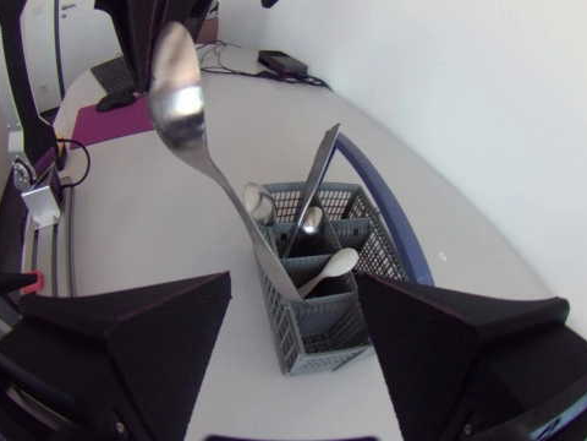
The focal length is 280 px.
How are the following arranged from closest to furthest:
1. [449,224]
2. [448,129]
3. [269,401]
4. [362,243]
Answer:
[269,401] → [362,243] → [449,224] → [448,129]

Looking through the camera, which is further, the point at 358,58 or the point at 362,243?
the point at 358,58

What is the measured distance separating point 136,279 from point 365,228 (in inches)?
12.89

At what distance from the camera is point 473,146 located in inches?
24.26

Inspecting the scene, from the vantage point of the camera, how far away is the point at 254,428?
9.87 inches

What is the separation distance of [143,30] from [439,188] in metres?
0.748

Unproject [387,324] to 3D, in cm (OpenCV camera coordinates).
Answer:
(3.1, 3.5, 8.5)

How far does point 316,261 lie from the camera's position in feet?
0.999

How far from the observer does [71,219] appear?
0.367 metres

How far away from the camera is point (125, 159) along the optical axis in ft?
1.659

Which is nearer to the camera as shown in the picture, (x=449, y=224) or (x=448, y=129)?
(x=449, y=224)

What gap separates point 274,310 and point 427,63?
0.767m

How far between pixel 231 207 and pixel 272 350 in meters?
0.255

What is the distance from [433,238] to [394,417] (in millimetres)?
370

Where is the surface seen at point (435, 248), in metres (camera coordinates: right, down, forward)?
(0.288, 0.059, 0.511)

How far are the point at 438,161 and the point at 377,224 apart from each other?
0.520m

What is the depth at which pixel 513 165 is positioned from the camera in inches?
20.95

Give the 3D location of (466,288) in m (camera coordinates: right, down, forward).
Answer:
(0.331, 0.135, 0.450)

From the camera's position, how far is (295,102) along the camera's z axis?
0.851m

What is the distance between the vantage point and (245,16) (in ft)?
4.631

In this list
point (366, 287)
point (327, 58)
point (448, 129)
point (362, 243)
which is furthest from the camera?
point (327, 58)

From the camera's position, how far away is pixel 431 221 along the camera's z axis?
566 millimetres

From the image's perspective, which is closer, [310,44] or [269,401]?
[269,401]
